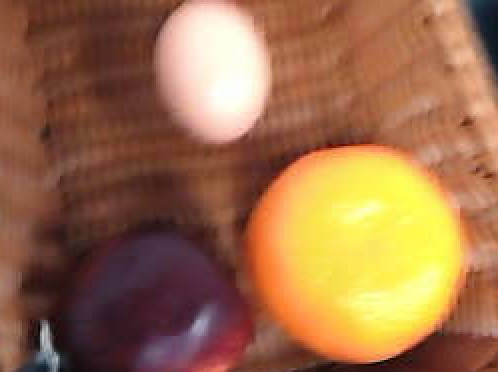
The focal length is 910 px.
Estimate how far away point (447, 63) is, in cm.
34.6
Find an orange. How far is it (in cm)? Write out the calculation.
Location: (355, 235)
Opposite edges: (281, 175), (433, 327)
Size in the image = √((433 − 281)² + (327 − 175)²) = 215 px
True size ≈ 7.4 cm
Distance from the camera = focal length × true size / size in the image = 910 × 7.4 / 215 = 31.3 cm
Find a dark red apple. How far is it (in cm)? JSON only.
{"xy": [155, 329], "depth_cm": 28.4}
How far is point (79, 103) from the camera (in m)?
0.37
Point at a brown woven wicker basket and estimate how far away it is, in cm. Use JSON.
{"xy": [61, 151], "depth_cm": 36.0}
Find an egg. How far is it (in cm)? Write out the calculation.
Location: (213, 65)
Opposite edges: (155, 70), (269, 70)
Size in the image = 269 − 155 = 114 px
True size ≈ 4.4 cm
Distance from the camera = focal length × true size / size in the image = 910 × 4.4 / 114 = 35.1 cm
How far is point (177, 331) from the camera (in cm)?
28.5
